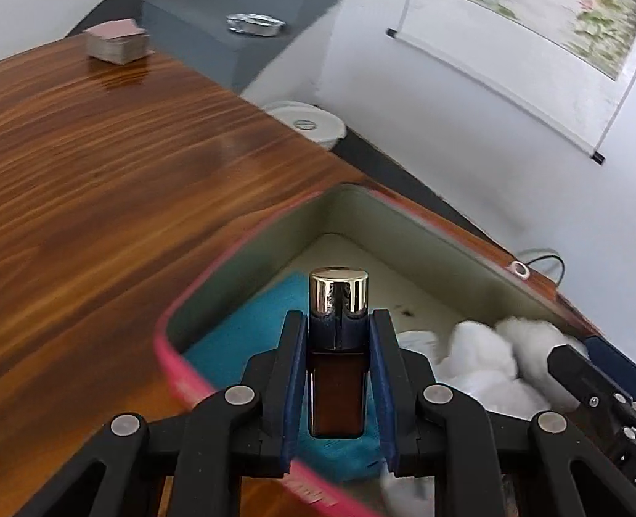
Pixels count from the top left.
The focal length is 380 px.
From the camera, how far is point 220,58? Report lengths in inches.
45.3 inches.

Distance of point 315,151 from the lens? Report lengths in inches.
15.1 inches.

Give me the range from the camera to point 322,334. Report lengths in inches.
4.2 inches.

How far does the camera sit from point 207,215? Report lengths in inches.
11.6 inches.

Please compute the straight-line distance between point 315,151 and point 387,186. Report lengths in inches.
40.9 inches.

